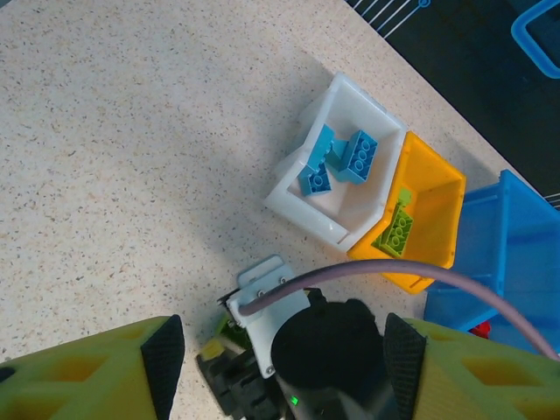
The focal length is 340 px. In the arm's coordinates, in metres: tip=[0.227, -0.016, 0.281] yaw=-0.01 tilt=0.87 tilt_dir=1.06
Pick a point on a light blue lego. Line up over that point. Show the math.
Light blue lego: pixel (313, 183)
Going straight down, the gripper lands at: (144, 310)
Error right in the image: about 0.178 m
Error up in the image: about 0.150 m
Image right, in the arm's axes = (cos(yaw), sin(yaw)) = (cos(-0.01), sin(-0.01)) = (1.000, -0.010)
Image up, in the arm's axes = (-sin(yaw), cos(yaw)) = (0.010, 1.000)
Move = error right * image right + error up * image up = 0.178 * (1.000, -0.010) + 0.150 * (0.010, 1.000) = (0.179, 0.148) m
New position = tip + move = (0.227, -0.016) + (0.179, 0.148) = (0.406, 0.132) m
Distance to move = sqrt(0.179^2 + 0.148^2) = 0.232 m
Lined up before the move (within 0.02 m)? 0.232 >= 0.02, so no
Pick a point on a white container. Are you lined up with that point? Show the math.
White container: pixel (353, 200)
Going straight down, the gripper lands at: (144, 310)
Error right in the image: about 0.235 m
Error up in the image: about 0.134 m
Image right, in the arm's axes = (cos(yaw), sin(yaw)) = (cos(-0.01), sin(-0.01)) = (1.000, -0.010)
Image up, in the arm's axes = (-sin(yaw), cos(yaw)) = (0.010, 1.000)
Move = error right * image right + error up * image up = 0.235 * (1.000, -0.010) + 0.134 * (0.010, 1.000) = (0.236, 0.132) m
New position = tip + move = (0.227, -0.016) + (0.236, 0.132) = (0.463, 0.116) m
Distance to move = sqrt(0.236^2 + 0.132^2) = 0.270 m
Lined up (within 0.02 m)? 0.270 >= 0.02, so no
